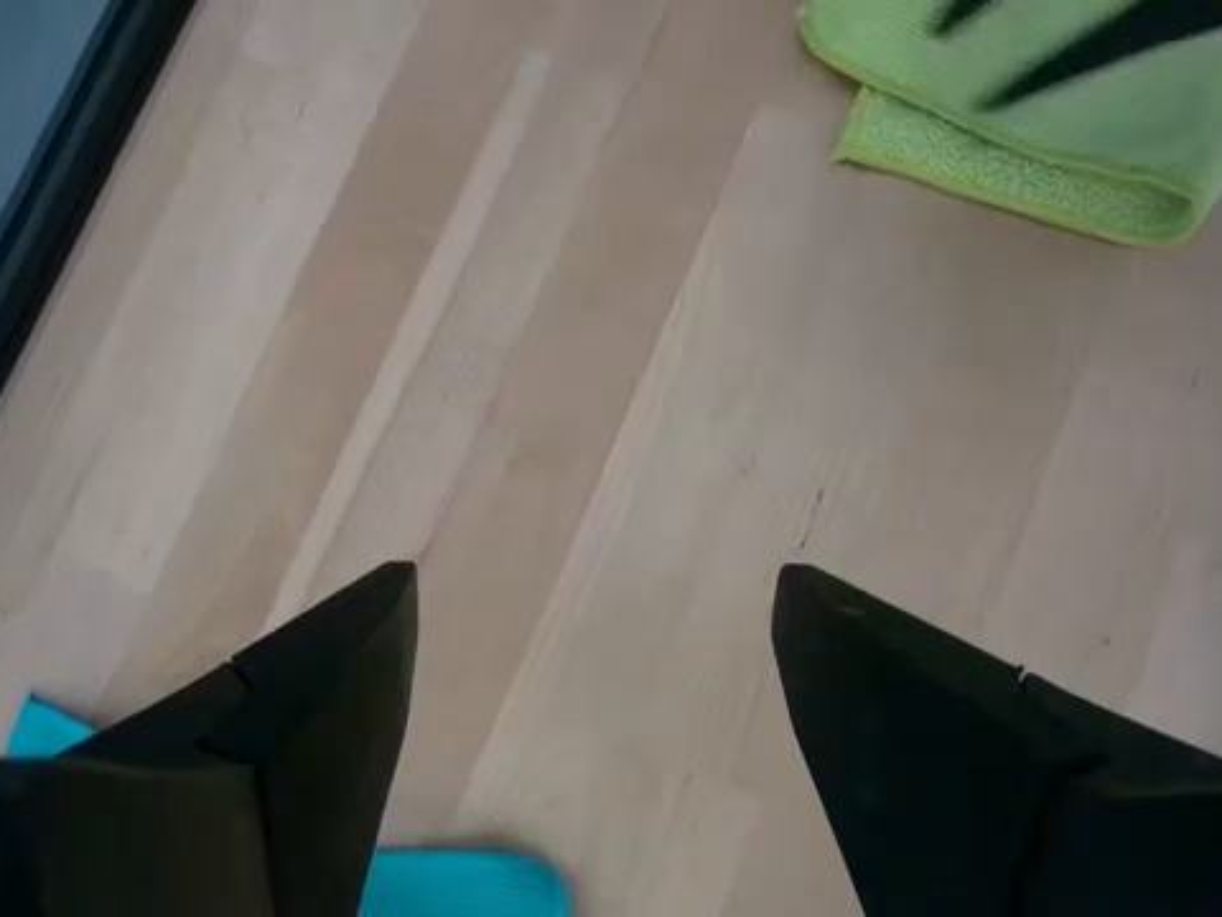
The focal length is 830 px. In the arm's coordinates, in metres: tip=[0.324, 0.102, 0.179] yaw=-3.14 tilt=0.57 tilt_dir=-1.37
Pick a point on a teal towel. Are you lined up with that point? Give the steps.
Teal towel: at (426, 882)
Spot straight below the gripper: (625, 633)
Offset right in the picture ≈ -0.069 m
Offset up in the picture ≈ -0.084 m
Picture right, in the arm's axes = (cos(yaw), sin(yaw)) = (cos(-3.14), sin(-3.14)) = (-1.000, -0.002)
Picture up, in the arm's axes = (-sin(yaw), cos(yaw)) = (0.002, -1.000)
Move = offset right × picture right + offset up × picture up = -0.069 × (-1.000, -0.002) + (-0.084) × (0.002, -1.000) = (0.069, 0.084) m
Goal = tip + move = (0.324, 0.102) + (0.069, 0.084) = (0.393, 0.186) m
Distance to move = √(0.069² + 0.084²) = 0.109 m
Lined up (within 0.02 m)? 0.109 ≥ 0.02, so no
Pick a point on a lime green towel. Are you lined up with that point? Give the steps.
Lime green towel: at (1111, 156)
Spot straight below the gripper: (625, 633)
Offset right in the picture ≈ 0.175 m
Offset up in the picture ≈ 0.164 m
Picture right, in the arm's axes = (cos(yaw), sin(yaw)) = (cos(-3.14), sin(-3.14)) = (-1.000, -0.002)
Picture up, in the arm's axes = (-sin(yaw), cos(yaw)) = (0.002, -1.000)
Move = offset right × picture right + offset up × picture up = 0.175 × (-1.000, -0.002) + 0.164 × (0.002, -1.000) = (-0.175, -0.164) m
Goal = tip + move = (0.324, 0.102) + (-0.175, -0.164) = (0.149, -0.062) m
Distance to move = √((-0.175)² + (-0.164)²) = 0.240 m
Lined up (within 0.02 m)? 0.240 ≥ 0.02, so no
